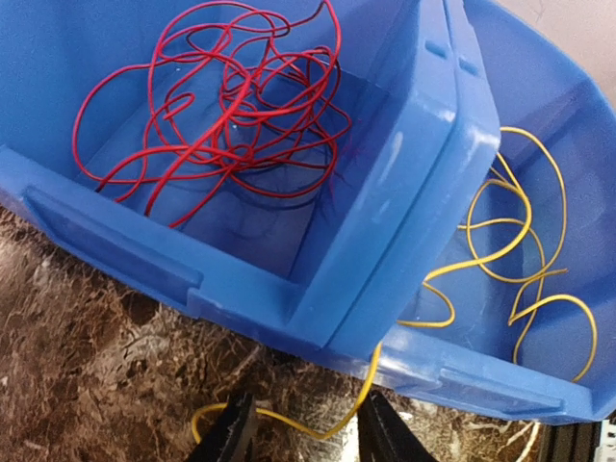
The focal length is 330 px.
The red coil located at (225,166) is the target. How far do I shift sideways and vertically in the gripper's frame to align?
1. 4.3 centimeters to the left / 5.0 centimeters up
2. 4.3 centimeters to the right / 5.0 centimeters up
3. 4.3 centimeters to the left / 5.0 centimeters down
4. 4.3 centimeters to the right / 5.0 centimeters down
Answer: 1
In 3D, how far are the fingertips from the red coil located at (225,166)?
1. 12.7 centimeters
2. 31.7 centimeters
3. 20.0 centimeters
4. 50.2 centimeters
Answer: 1
